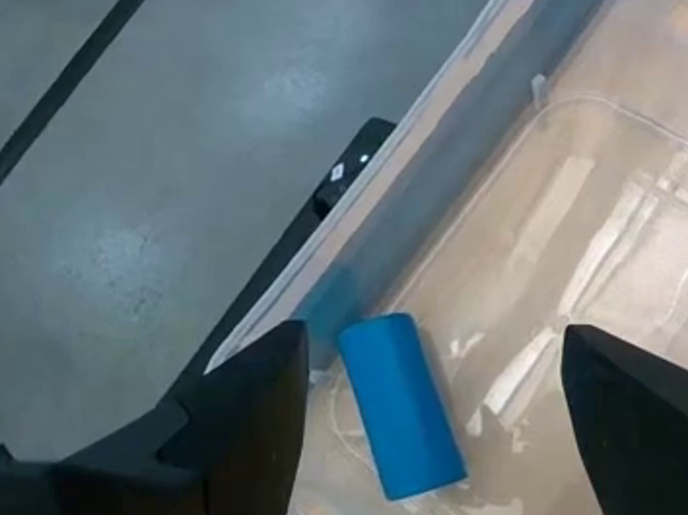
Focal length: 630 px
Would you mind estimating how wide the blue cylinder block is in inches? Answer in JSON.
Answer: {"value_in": 1.1}
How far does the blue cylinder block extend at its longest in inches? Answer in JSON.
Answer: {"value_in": 2.5}
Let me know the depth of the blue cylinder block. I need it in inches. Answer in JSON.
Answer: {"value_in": 8.5}
